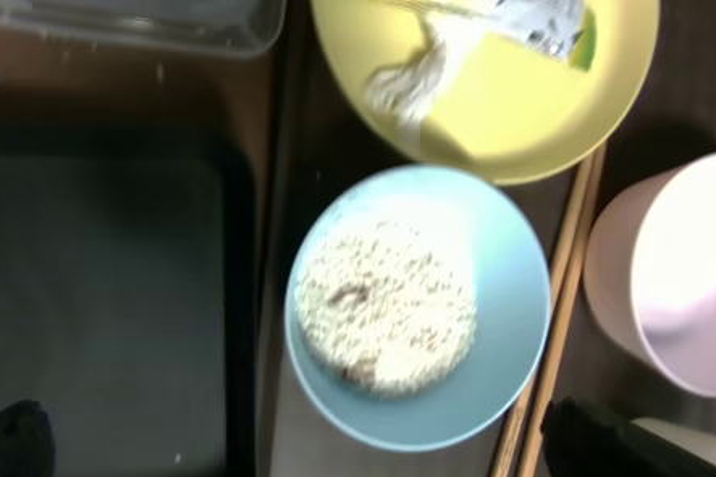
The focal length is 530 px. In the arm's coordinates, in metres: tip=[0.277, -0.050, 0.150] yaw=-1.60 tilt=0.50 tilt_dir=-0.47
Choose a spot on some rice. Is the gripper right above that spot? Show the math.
Rice: at (385, 278)
Spot straight below the gripper: (217, 307)
Offset right in the picture ≈ 0.083 m
Offset up in the picture ≈ 0.012 m
Picture right, in the arm's axes = (cos(yaw), sin(yaw)) = (cos(-1.60), sin(-1.60)) = (-0.029, -1.000)
Picture up, in the arm's axes = (-sin(yaw), cos(yaw)) = (1.000, -0.029)
Move = offset right × picture right + offset up × picture up = 0.083 × (-0.029, -1.000) + 0.012 × (1.000, -0.029) = (0.010, -0.083) m
New position = tip + move = (0.277, -0.050) + (0.010, -0.083) = (0.287, -0.133) m
Length of the move = √(0.010² + (-0.083)²) = 0.084 m
Lined up (within 0.02 m)? 0.084 ≥ 0.02, so no
